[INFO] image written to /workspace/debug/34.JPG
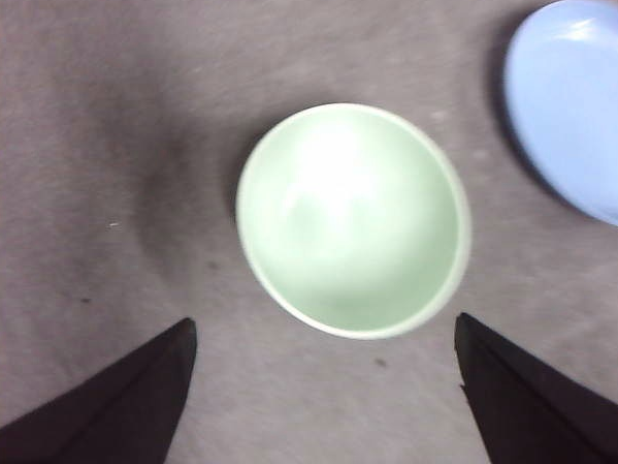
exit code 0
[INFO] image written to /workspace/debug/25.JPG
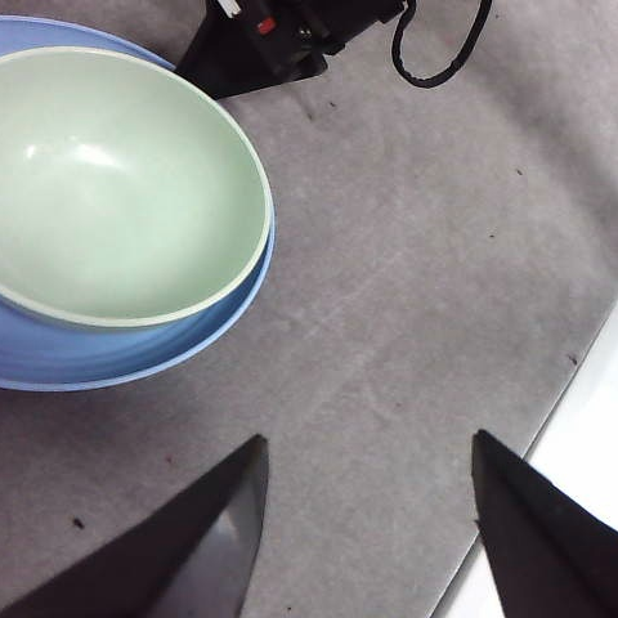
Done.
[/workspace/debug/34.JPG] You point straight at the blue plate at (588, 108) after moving 21.8 centimeters to the right and 1.8 centimeters up.
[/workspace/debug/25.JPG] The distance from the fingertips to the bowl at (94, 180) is 23.7 centimeters.
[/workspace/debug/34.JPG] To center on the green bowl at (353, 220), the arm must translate right.
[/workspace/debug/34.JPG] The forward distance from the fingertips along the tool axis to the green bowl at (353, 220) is 18.9 centimeters.
